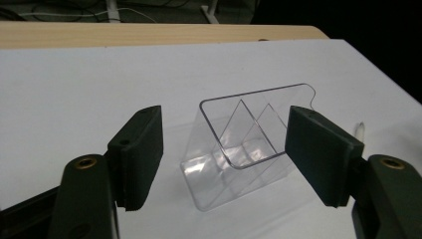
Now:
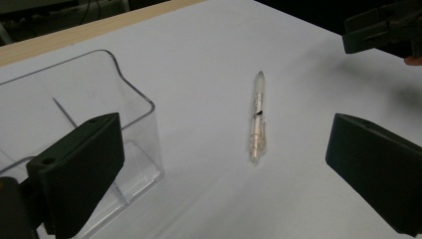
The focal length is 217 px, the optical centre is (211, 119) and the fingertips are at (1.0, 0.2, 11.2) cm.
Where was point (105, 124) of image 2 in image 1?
[355, 154]
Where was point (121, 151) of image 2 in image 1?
[342, 158]
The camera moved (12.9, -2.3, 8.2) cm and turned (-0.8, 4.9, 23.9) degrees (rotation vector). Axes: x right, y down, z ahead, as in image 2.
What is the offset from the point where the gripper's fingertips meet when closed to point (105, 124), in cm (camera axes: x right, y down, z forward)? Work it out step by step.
In image 1: (355, 154)
Lens distortion: small
Without the rotation = (355, 154) rotated by (0.8, -4.9, -23.9) degrees = (331, 95)
Parallax in x = 331 - 105 = 226 px
Pixels from centre = 331 - 211 = 120 px
Depth = (focal length * move right - pixels from centre * move ahead) / parallax = (217 * 12.9 - 120 * 8.2) / 226 = (2799.3 - 984) / 226 = 1815.3 / 226 = 8.0 cm
Right of the camera = (x - centre x) * depth / focal length = (105 - 211) * 8.0 / 217 = -3.9 cm
Down from the camera = (y - centre y) * depth / focal length = (124 - 119) * 8.0 / 217 = 0.2 cm
From the fingertips = (right, down, depth) - fingertips = (-3.9, 0.2, 8.0) - (1.0, 0.2, 11.2) = (-4.9, 0.0, -3.2) cm
Between the fingers? maybe
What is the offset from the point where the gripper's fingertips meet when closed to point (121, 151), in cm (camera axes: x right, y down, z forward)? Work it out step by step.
In image 1: (342, 158)
Lens distortion: small
Without the rotation = (342, 158) rotated by (0.8, -4.9, -23.9) degrees = (322, 103)
Parallax in x = 322 - 121 = 201 px
Pixels from centre = 322 - 211 = 111 px
Depth = (focal length * move right - pixels from centre * move ahead) / parallax = (217 * 12.9 - 111 * 8.2) / 201 = (2799.3 - 910.2) / 201 = 1889.1 / 201 = 9.4 cm
Right of the camera = (x - centre x) * depth / focal length = (121 - 211) * 9.4 / 217 = -3.9 cm
Down from the camera = (y - centre y) * depth / focal length = (151 - 119) * 9.4 / 217 = 1.4 cm
From the fingertips = (right, down, depth) - fingertips = (-3.9, 1.4, 9.4) - (1.0, 0.2, 11.2) = (-4.9, 1.2, -1.8) cm
Between the fingers? maybe
